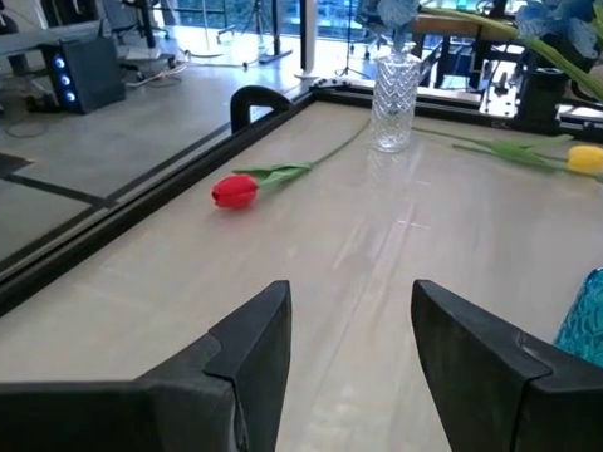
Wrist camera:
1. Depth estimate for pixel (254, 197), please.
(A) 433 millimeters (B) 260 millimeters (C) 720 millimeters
(A)
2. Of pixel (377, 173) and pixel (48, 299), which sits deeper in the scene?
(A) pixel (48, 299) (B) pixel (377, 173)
(B)
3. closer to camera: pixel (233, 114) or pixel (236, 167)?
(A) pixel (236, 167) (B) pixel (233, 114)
(A)
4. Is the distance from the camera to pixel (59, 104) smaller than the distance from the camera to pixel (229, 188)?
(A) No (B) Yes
(A)
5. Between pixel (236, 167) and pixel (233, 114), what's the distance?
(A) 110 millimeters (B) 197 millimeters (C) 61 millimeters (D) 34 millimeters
(B)
